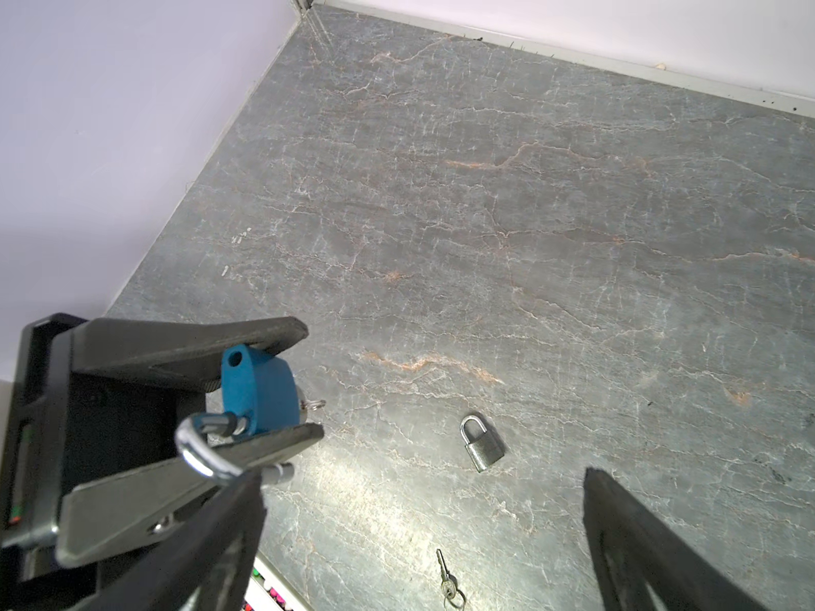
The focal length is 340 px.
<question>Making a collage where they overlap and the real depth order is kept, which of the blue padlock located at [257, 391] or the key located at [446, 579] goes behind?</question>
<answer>The key</answer>
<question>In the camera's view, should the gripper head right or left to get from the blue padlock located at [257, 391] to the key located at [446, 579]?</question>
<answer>Right</answer>
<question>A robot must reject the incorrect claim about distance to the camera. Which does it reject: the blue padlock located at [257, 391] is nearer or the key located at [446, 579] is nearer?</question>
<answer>The key is nearer</answer>
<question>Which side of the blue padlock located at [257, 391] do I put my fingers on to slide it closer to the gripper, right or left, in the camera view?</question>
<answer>Left</answer>
